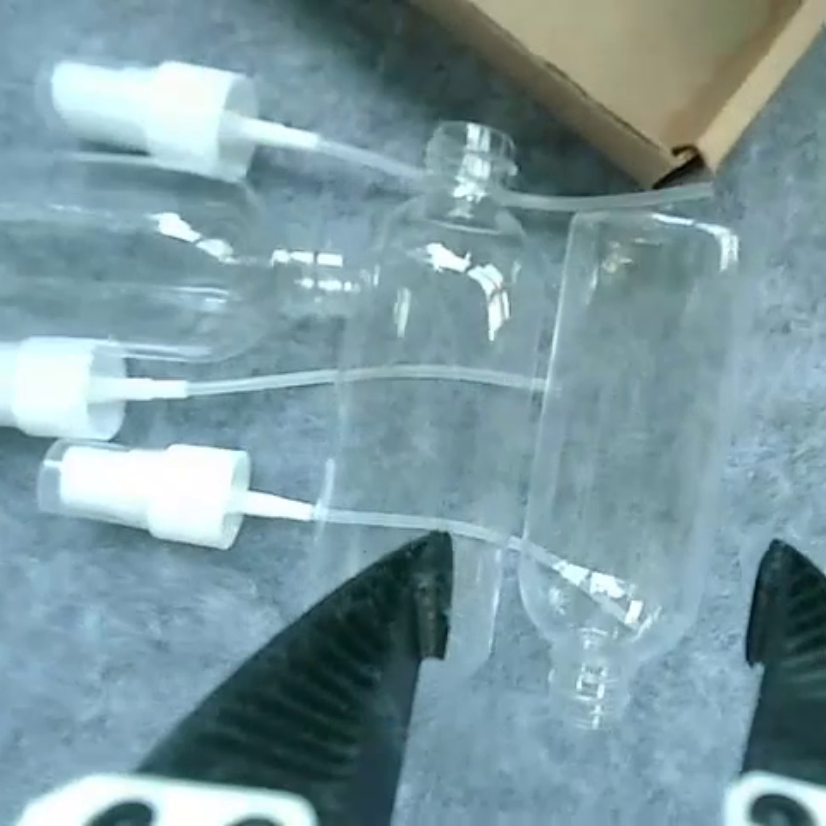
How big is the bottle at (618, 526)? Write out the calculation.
Actual size ≈ 13.1 cm
Opposite edges: (589, 727), (664, 215)
Apparent size = √((664 - 589)² + (727 - 215)²) = 517 px
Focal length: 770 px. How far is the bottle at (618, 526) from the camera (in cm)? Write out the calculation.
Distance from the camera = focal length × actual size / apparent size = 770 × 13.1 / 517 = 19.5 cm
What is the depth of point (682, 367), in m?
0.19
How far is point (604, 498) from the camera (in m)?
0.20
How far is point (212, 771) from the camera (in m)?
0.08
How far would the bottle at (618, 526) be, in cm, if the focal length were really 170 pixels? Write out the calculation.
Distance from the camera = focal length × actual size / apparent size = 170 × 13.1 / 517 = 4.3 cm
